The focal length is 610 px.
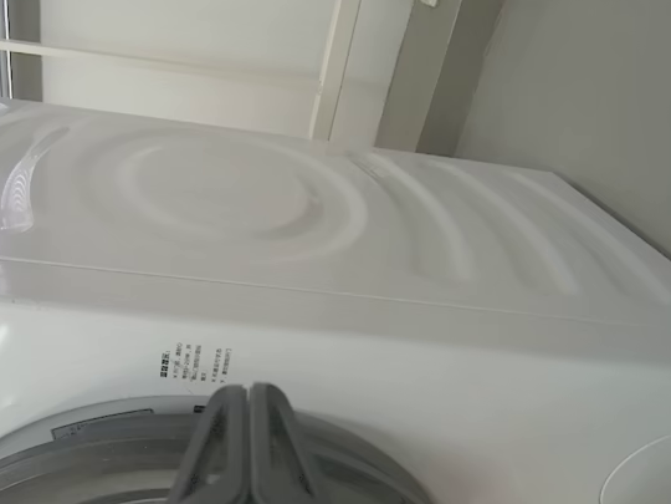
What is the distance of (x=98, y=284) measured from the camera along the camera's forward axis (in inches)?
15.90

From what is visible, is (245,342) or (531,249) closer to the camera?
(245,342)

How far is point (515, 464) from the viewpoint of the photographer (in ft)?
1.620

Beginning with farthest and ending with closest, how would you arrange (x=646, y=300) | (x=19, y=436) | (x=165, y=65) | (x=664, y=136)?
(x=165, y=65) > (x=664, y=136) > (x=646, y=300) > (x=19, y=436)

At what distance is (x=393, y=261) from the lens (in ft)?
1.711

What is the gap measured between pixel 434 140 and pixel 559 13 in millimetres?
303

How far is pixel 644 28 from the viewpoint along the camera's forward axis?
0.812 meters

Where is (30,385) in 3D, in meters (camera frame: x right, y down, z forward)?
(-0.214, 0.091, 0.394)

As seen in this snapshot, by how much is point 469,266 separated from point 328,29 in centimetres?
88.0

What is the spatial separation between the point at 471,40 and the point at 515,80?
5.53 inches

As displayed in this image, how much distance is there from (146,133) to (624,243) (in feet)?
1.732

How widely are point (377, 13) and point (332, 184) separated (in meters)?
0.756

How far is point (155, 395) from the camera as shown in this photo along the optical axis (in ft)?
1.375

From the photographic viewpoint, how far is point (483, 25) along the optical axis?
3.826 feet

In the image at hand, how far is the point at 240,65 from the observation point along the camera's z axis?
128.9cm

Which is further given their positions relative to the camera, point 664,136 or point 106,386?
point 664,136

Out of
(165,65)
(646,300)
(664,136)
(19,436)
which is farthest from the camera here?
(165,65)

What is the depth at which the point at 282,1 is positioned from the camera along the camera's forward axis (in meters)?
1.256

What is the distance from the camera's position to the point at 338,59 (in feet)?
4.137

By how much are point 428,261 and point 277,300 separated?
0.157 metres

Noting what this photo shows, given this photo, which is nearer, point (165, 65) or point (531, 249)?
point (531, 249)

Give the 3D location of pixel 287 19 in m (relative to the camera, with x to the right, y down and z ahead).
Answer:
(-0.101, -0.447, 1.271)

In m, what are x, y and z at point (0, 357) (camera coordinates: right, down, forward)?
(-0.228, 0.069, 0.381)
